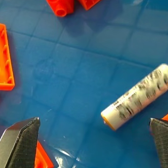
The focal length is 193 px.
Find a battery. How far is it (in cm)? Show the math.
Location: (139, 97)
Edge pixels: (132, 87), (146, 105)
Size in pixels = sqrt((146 - 132)^2 + (105 - 87)^2) = 23 px
Actual size: about 1.5 cm
Depth = focal length * actual size / size in pixels = 193 * 1.5 / 23 = 12.6 cm
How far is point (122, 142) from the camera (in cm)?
12.9
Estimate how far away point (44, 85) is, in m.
0.16
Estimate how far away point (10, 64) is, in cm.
17.0
